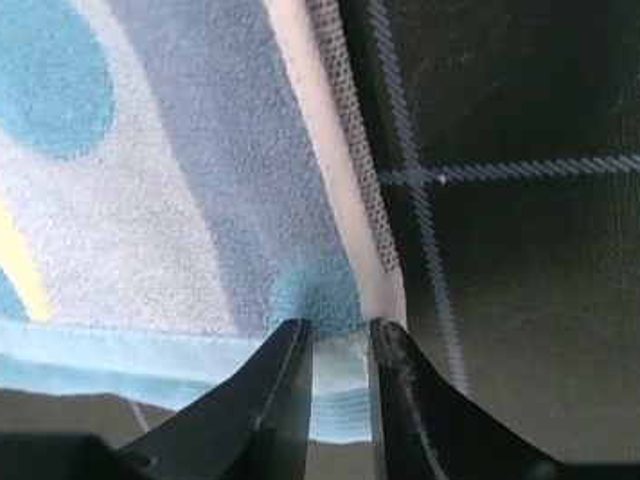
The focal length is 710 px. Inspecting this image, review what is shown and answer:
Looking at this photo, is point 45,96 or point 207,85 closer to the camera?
point 207,85

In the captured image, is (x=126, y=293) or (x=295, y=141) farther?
(x=126, y=293)

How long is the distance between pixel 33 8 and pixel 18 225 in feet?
0.21

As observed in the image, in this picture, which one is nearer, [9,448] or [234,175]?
[9,448]

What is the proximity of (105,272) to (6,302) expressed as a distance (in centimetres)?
4.6

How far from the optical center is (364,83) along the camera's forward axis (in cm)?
12.9

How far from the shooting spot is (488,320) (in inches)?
5.66

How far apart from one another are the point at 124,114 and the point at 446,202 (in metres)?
0.07

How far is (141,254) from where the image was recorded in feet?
0.57

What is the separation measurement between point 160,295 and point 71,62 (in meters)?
0.06

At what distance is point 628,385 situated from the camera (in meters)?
0.14

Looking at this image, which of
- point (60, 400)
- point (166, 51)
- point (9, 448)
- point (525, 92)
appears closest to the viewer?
point (9, 448)

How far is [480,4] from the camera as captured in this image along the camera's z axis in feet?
0.37

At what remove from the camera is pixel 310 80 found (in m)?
0.12

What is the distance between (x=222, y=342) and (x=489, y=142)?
0.09 m

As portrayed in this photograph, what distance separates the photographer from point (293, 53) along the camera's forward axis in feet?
0.41

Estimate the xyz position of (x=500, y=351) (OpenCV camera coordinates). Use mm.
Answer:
(38, 23, 146)

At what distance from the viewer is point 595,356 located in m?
0.14

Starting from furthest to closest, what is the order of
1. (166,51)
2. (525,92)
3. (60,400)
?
(60,400)
(166,51)
(525,92)

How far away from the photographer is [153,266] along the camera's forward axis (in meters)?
0.17

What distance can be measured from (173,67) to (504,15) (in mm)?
64

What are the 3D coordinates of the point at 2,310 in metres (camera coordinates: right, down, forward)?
(-0.094, 0.021, 0.211)

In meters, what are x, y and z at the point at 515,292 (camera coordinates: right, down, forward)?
(0.039, 0.010, 0.137)
